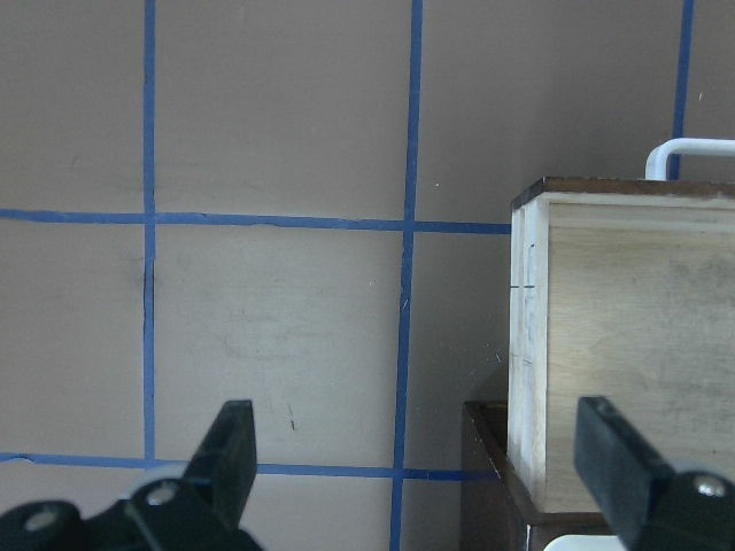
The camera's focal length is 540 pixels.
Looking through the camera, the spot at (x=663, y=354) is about 379 millimetres away.
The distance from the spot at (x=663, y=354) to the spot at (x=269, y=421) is 338 millimetres.
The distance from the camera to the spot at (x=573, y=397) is 380 millimetres.
